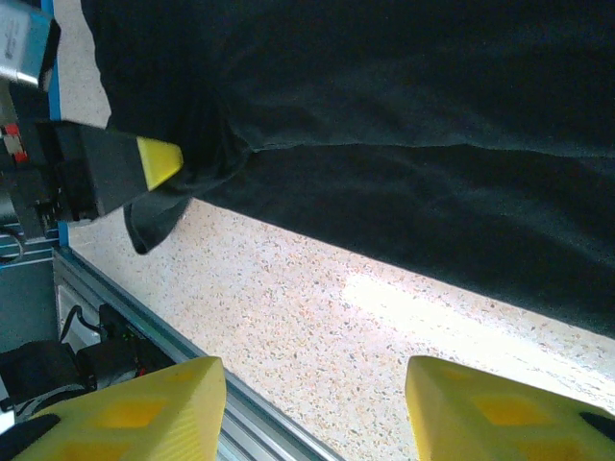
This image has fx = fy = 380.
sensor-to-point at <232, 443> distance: 0.398 meters.
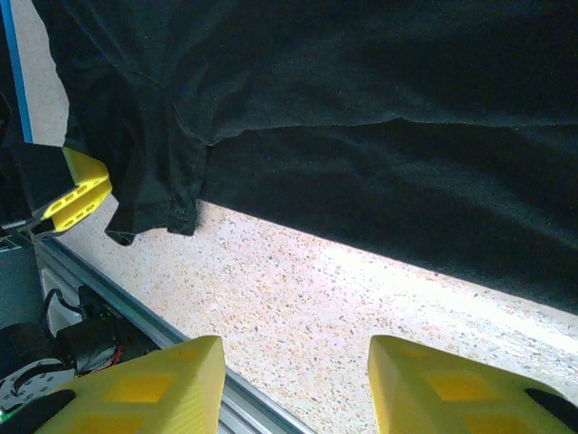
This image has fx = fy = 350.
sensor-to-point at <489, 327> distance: 0.185 meters.
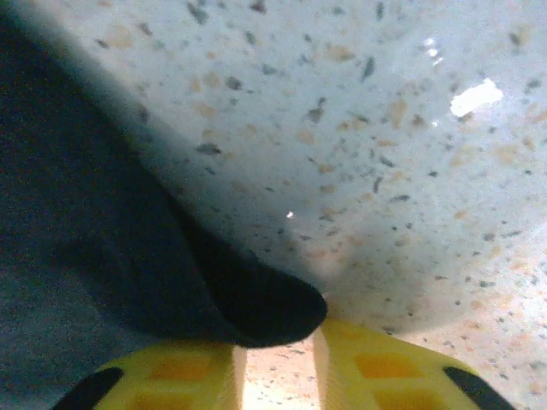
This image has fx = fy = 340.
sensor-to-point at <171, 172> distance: 0.067 meters.
